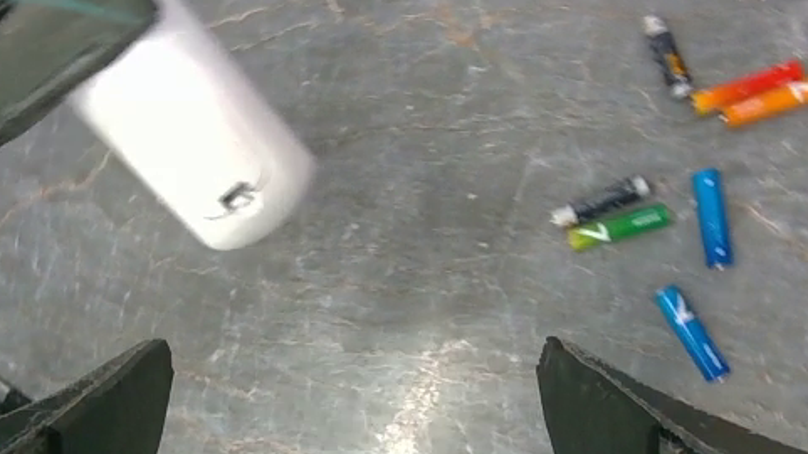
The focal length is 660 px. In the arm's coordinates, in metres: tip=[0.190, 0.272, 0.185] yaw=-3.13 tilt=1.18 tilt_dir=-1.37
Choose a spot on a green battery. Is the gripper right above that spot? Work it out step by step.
Green battery: at (650, 217)
Spot straight below the gripper: (507, 401)
Offset right in the picture: about 0.070 m
Offset up in the picture: about 0.075 m
Picture right, in the arm's axes = (cos(yaw), sin(yaw)) = (cos(-3.13), sin(-3.13)) = (-1.000, -0.012)
Picture up, in the arm's axes = (-sin(yaw), cos(yaw)) = (0.012, -1.000)
Move = offset right * picture right + offset up * picture up = 0.070 * (-1.000, -0.012) + 0.075 * (0.012, -1.000) = (-0.069, -0.076) m
Target = tip + move = (0.190, 0.272) + (-0.069, -0.076) = (0.121, 0.196) m
Length of the move = sqrt((-0.069)^2 + (-0.076)^2) = 0.103 m
Lined up (within 0.02 m)? 0.103 >= 0.02, so no
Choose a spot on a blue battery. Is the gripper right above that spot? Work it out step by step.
Blue battery: at (672, 301)
Spot straight below the gripper: (507, 401)
Offset right in the picture: about 0.073 m
Offset up in the picture: about 0.038 m
Picture right, in the arm's axes = (cos(yaw), sin(yaw)) = (cos(-3.13), sin(-3.13)) = (-1.000, -0.012)
Picture up, in the arm's axes = (-sin(yaw), cos(yaw)) = (0.012, -1.000)
Move = offset right * picture right + offset up * picture up = 0.073 * (-1.000, -0.012) + 0.038 * (0.012, -1.000) = (-0.073, -0.039) m
Target = tip + move = (0.190, 0.272) + (-0.073, -0.039) = (0.117, 0.233) m
Length of the move = sqrt((-0.073)^2 + (-0.039)^2) = 0.083 m
Lined up (within 0.02 m)? 0.083 >= 0.02, so no
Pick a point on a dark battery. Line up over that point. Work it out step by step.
Dark battery: at (661, 39)
Spot straight below the gripper: (507, 401)
Offset right in the picture: about 0.084 m
Offset up in the picture: about 0.160 m
Picture right, in the arm's axes = (cos(yaw), sin(yaw)) = (cos(-3.13), sin(-3.13)) = (-1.000, -0.012)
Picture up, in the arm's axes = (-sin(yaw), cos(yaw)) = (0.012, -1.000)
Move = offset right * picture right + offset up * picture up = 0.084 * (-1.000, -0.012) + 0.160 * (0.012, -1.000) = (-0.082, -0.161) m
Target = tip + move = (0.190, 0.272) + (-0.082, -0.161) = (0.108, 0.111) m
Length of the move = sqrt((-0.082)^2 + (-0.161)^2) = 0.181 m
Lined up before the move (within 0.02 m)? 0.181 >= 0.02, so no
